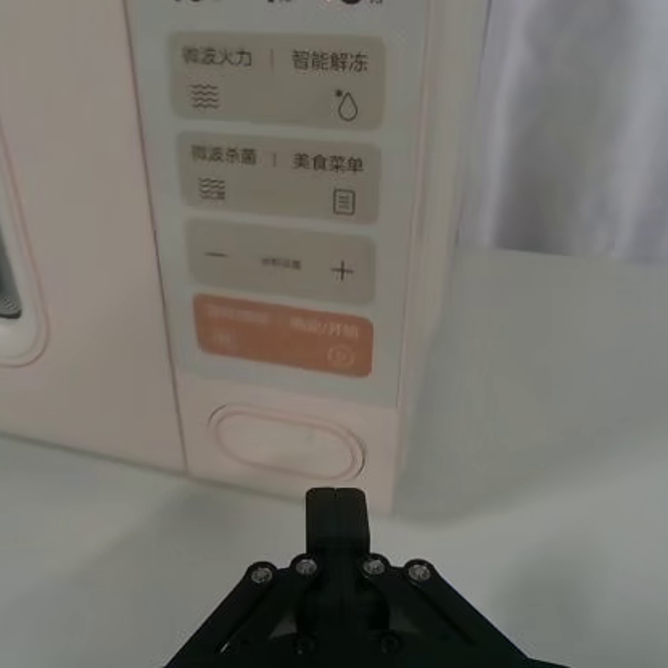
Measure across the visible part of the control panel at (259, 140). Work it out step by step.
Real size ≈ 7.8 cm
Opposite edges: (144, 132), (420, 153)
Apparent size = √((420 - 144)² + (153 - 132)²) = 277 px
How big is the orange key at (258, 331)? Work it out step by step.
Real size ≈ 5.9 cm
Opposite edges: (195, 322), (371, 349)
Apparent size = √((371 - 195)² + (349 - 322)²) = 178 px
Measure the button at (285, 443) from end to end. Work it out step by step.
Real size ≈ 5.6 cm
Opposite edges: (210, 427), (362, 460)
Apparent size = √((362 - 210)² + (460 - 427)²) = 156 px
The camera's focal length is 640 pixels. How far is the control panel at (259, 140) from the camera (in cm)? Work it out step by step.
Depth = focal length × real size / apparent size = 640 × 7.8 / 277 = 18.0 cm
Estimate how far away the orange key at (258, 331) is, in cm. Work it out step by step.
Depth = focal length × real size / apparent size = 640 × 5.9 / 178 = 21.2 cm
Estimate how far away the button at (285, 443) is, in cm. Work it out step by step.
Depth = focal length × real size / apparent size = 640 × 5.6 / 156 = 23.0 cm
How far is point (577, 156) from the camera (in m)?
0.484
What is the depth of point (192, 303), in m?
0.206
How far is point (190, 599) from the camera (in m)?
0.220
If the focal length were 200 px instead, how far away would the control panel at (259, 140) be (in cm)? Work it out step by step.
Depth = focal length × real size / apparent size = 200 × 7.8 / 277 = 5.6 cm
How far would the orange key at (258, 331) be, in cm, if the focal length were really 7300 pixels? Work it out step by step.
Depth = focal length × real size / apparent size = 7300 × 5.9 / 178 = 242.0 cm
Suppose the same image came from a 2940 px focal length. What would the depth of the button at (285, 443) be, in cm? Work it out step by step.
Depth = focal length × real size / apparent size = 2940 × 5.6 / 156 = 105.5 cm
